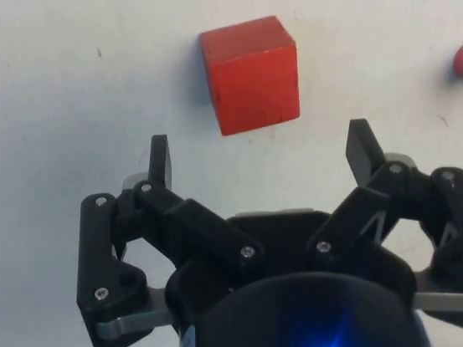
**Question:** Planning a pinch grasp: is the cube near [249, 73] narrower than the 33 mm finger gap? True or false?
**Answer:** false

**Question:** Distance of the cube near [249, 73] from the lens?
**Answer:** 287 mm

